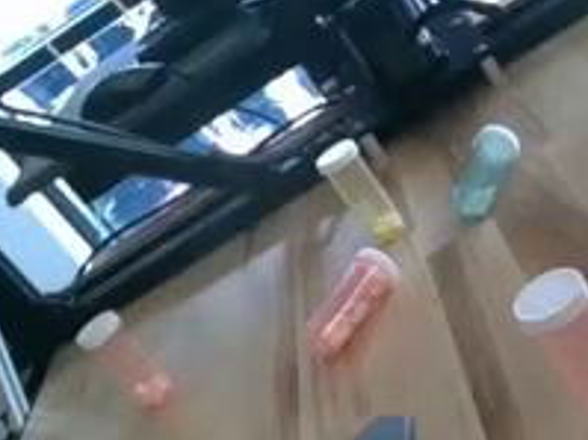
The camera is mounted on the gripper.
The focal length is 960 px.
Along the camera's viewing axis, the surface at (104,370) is seventy-two centimetres out.
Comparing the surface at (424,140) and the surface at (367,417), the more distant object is the surface at (424,140).
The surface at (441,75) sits seventy-four centimetres from the camera.
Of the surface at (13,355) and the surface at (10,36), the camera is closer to the surface at (13,355).
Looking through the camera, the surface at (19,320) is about eighty-one centimetres away.
